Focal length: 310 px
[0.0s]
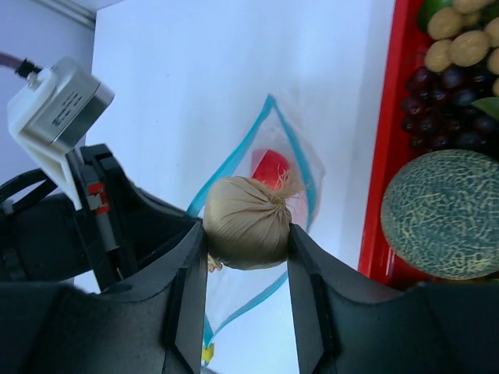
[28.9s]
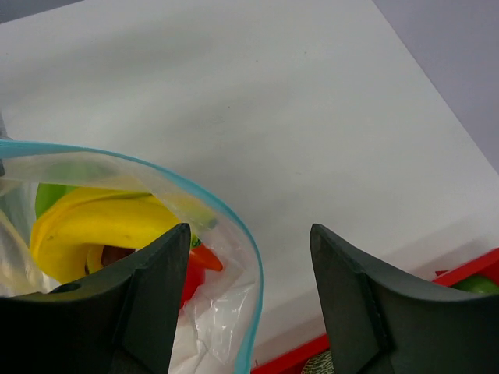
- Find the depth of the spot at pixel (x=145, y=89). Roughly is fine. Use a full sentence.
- The spot at pixel (x=145, y=89) is at a depth of 51 cm.
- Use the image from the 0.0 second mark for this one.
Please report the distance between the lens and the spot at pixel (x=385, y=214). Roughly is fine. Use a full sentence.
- Measured from the camera, the spot at pixel (x=385, y=214) is 29 cm away.
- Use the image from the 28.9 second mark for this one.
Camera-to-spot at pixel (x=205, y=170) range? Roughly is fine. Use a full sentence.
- The spot at pixel (x=205, y=170) sits 48 cm from the camera.
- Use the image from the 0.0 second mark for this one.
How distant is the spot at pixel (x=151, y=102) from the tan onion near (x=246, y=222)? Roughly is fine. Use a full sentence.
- The spot at pixel (x=151, y=102) lies at a distance from the tan onion near (x=246, y=222) of about 56 cm.
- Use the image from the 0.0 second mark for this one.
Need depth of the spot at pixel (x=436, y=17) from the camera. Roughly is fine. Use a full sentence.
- Seen from the camera, the spot at pixel (x=436, y=17) lies at a depth of 28 cm.
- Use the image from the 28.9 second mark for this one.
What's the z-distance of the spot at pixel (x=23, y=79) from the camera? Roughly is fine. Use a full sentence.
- The depth of the spot at pixel (x=23, y=79) is 51 cm.
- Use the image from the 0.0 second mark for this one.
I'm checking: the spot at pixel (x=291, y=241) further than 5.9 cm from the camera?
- yes
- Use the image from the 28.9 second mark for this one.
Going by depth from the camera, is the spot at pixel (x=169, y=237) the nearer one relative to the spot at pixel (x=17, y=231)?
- yes
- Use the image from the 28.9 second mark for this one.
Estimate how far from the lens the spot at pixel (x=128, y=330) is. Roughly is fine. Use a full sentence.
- The range from the camera to the spot at pixel (x=128, y=330) is 8 cm.
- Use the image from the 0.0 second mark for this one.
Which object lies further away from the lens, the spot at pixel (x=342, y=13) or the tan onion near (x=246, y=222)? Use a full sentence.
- Comparing how far the spot at pixel (x=342, y=13) and the tan onion near (x=246, y=222) are from the camera, the farther is the spot at pixel (x=342, y=13).
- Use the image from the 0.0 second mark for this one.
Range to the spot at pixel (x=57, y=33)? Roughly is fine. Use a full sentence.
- The spot at pixel (x=57, y=33) sits 69 cm from the camera.
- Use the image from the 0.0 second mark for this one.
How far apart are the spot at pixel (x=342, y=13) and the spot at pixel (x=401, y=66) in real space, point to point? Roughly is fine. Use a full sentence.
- The 3D distance between the spot at pixel (x=342, y=13) and the spot at pixel (x=401, y=66) comes to 16 cm.
